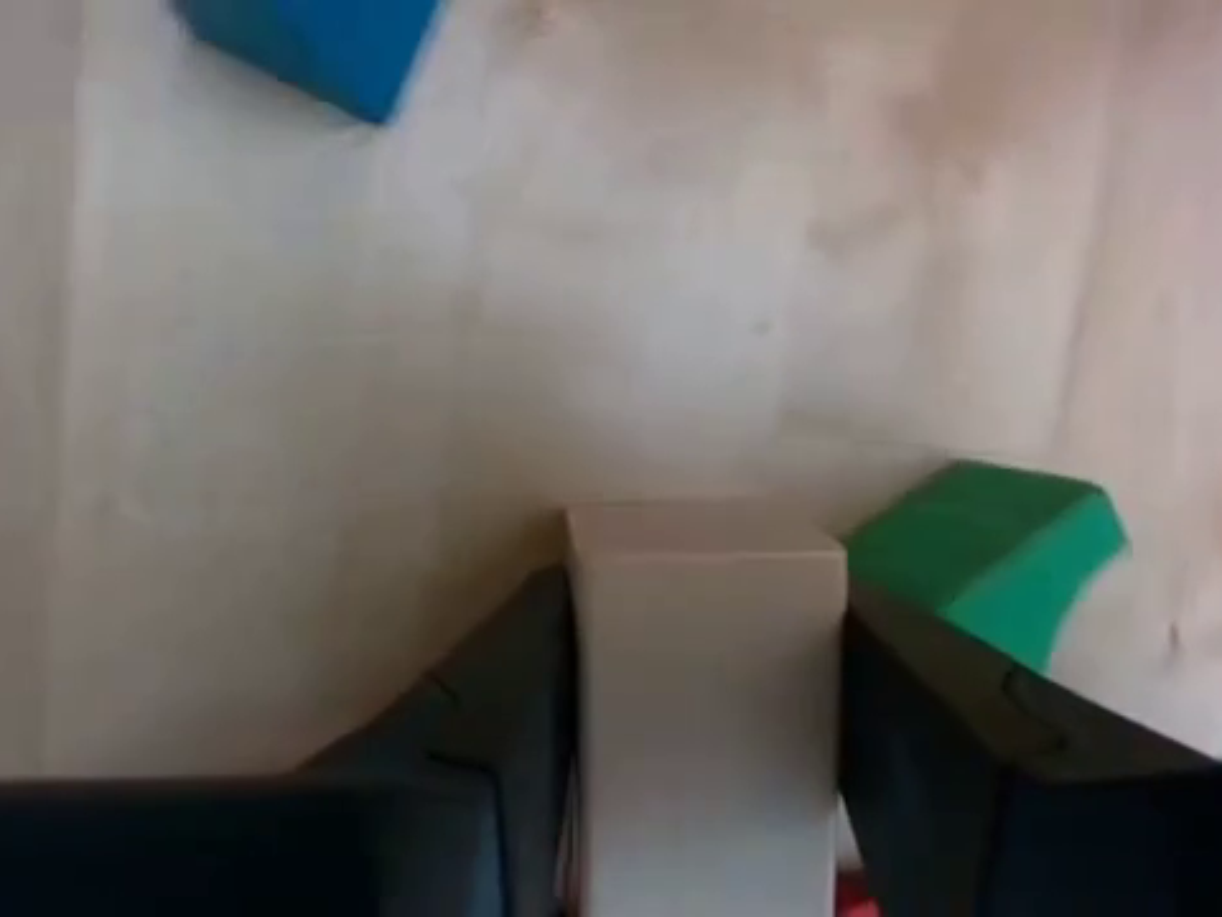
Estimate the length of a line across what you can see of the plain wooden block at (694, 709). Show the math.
Actual span: about 2.7 cm
Endpoints: (584, 709), (836, 709)
Apparent span = 836 - 584 = 252 px
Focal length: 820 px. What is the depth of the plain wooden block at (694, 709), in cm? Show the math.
Depth = focal length * actual span / apparent span = 820 * 2.7 / 252 = 8.8 cm
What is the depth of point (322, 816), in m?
0.035
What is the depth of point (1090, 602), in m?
0.133
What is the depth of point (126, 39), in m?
0.095
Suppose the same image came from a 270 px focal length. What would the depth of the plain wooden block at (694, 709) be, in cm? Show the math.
Depth = focal length * actual span / apparent span = 270 * 2.7 / 252 = 2.9 cm
